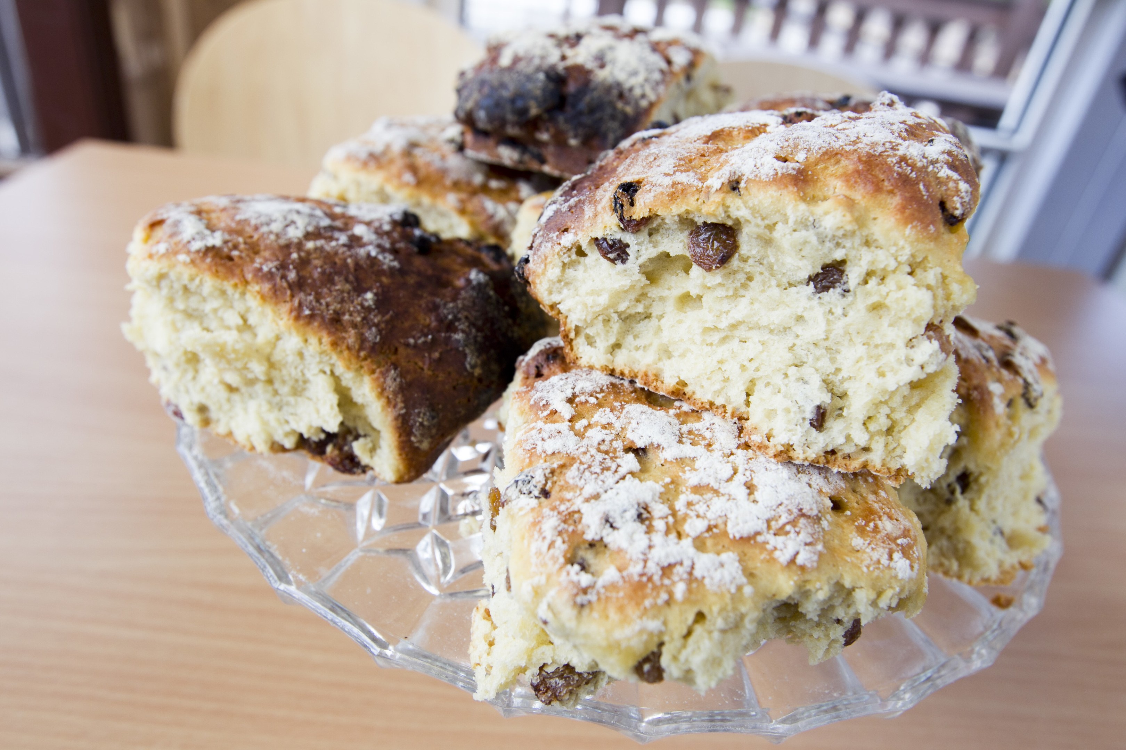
What's the z-distance of the cut glass cake stand located at (440, 579) from the camera in inches? Digits only. -> 9.8
What's the z-distance of the raisin located at (560, 684) from the camera in inches? Digits only. -> 8.5
What's the z-distance of the spot at pixel (499, 301) from the camera in inches? Digits only. -> 12.0
What's the z-distance of the raisin-studded scone located at (777, 279) from the camera in inches? Digits only. -> 9.8
What's the z-distance of the spot at pixel (701, 336) from the camera in inches? Digits only. -> 10.3
